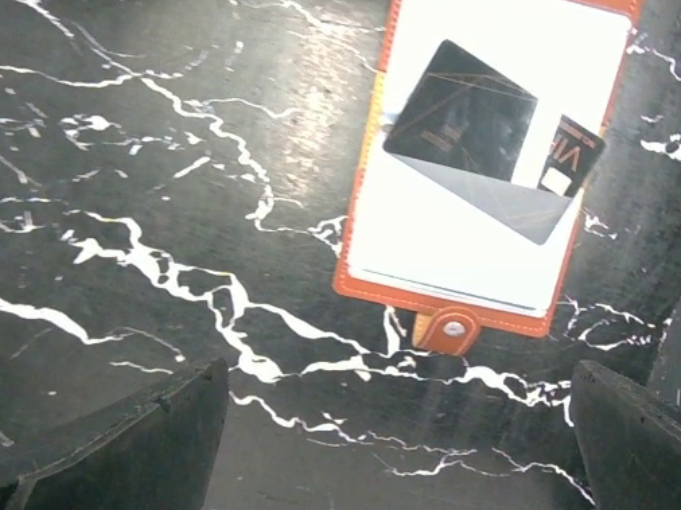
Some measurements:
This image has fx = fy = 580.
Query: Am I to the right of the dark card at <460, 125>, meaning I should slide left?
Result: no
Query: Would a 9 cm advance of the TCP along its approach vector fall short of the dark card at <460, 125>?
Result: yes
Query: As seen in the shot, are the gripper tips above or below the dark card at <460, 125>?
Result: below
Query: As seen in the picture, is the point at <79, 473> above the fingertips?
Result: no
